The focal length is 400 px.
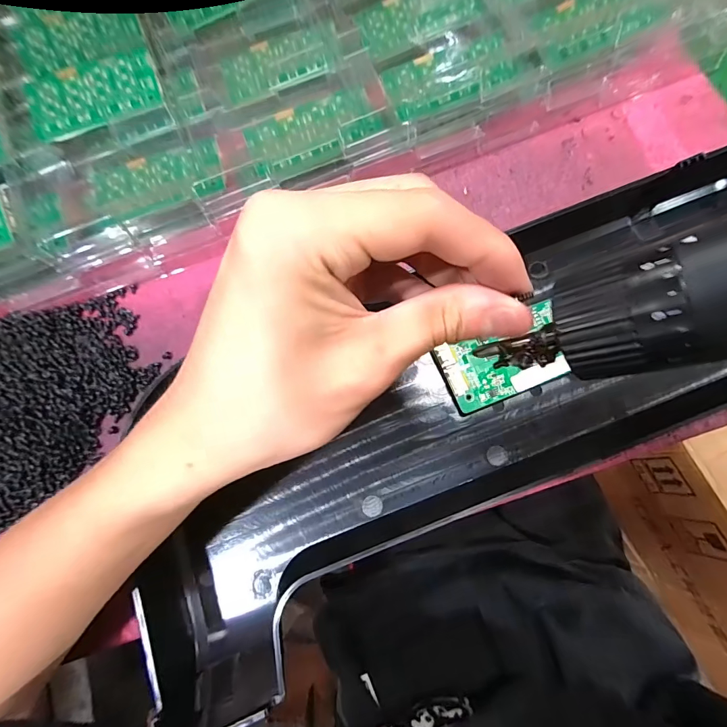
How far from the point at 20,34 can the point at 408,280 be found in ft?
1.27

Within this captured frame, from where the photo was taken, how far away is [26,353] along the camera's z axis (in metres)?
0.27

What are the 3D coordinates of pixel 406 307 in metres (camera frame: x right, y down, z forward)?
(0.014, -0.018, 0.125)

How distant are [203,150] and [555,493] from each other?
434 millimetres

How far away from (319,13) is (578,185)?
23.9 centimetres

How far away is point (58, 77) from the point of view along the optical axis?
0.939ft

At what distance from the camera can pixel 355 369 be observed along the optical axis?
11.9 cm

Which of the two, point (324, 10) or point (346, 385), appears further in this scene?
point (324, 10)

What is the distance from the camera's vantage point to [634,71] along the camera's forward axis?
296 millimetres

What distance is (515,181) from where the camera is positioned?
0.29 metres

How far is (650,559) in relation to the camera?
633 mm

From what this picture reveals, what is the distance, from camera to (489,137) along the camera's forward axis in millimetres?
300

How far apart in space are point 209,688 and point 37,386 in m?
0.21

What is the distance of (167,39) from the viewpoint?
0.30 meters

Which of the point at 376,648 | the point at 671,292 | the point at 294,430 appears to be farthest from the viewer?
the point at 376,648

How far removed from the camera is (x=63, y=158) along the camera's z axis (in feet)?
0.94

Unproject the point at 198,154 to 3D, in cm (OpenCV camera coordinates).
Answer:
(-11.7, -14.9, 28.1)

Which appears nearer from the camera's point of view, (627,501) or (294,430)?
(294,430)

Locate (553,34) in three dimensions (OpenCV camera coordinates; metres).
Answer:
(0.142, -0.245, 0.294)

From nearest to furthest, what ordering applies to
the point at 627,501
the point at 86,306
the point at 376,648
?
the point at 86,306 → the point at 376,648 → the point at 627,501

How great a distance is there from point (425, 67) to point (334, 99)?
0.07 metres

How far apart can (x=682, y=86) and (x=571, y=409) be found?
0.27 m
